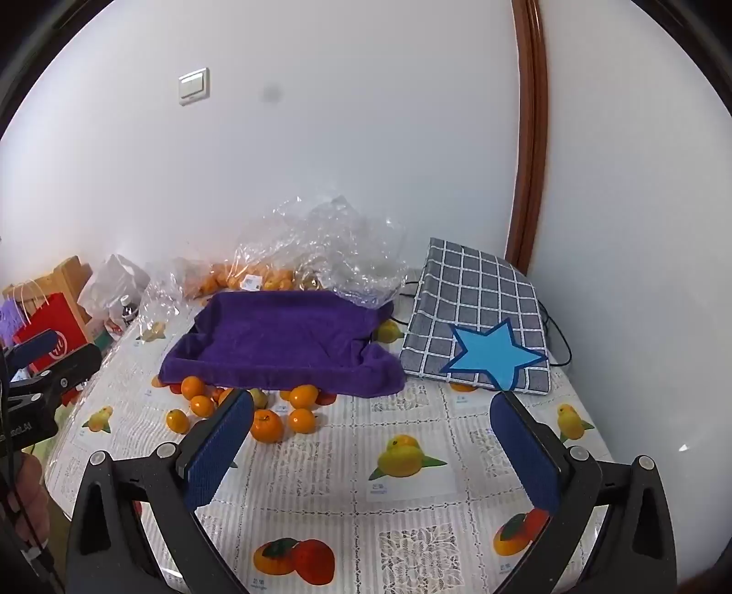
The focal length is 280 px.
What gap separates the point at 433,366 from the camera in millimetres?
390

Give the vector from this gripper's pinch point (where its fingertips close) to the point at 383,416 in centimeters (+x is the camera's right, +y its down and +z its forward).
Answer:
(1.4, 10.0, 21.8)

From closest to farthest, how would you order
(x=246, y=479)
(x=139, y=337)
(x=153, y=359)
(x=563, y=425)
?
(x=246, y=479)
(x=563, y=425)
(x=153, y=359)
(x=139, y=337)

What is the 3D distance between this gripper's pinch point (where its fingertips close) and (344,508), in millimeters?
207

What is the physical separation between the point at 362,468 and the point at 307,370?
0.150 meters

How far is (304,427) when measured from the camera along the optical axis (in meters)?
0.316

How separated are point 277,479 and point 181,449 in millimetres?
257

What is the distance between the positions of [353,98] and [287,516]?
2.398 feet

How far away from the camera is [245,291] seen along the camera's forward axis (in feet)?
1.758

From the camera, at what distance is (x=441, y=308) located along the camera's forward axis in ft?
1.603

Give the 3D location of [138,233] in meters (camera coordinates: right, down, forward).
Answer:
(-0.705, -0.234, 0.606)

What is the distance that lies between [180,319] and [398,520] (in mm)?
563

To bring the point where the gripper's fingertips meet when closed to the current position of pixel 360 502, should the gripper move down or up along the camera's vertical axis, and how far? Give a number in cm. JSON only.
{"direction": "down", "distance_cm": 16.6}

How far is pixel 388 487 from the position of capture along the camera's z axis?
10.37 inches

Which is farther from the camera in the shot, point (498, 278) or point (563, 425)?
point (498, 278)

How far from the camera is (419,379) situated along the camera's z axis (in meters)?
0.398

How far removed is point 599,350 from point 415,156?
562 mm

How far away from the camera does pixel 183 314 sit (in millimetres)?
526

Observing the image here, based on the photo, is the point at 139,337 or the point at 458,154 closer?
the point at 139,337

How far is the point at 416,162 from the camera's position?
57.5 cm

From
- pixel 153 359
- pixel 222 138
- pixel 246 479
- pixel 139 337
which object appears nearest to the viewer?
pixel 246 479

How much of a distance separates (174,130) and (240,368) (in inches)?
24.82

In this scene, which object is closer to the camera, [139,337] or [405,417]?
[405,417]

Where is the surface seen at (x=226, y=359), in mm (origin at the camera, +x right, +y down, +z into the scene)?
(-242, 81, 419)

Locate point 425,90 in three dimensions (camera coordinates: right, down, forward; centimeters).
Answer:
(11.9, -49.1, 47.6)

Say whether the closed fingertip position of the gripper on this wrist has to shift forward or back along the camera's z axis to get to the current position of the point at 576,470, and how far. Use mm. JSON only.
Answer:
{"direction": "back", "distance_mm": 76}

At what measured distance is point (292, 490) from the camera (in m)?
0.255
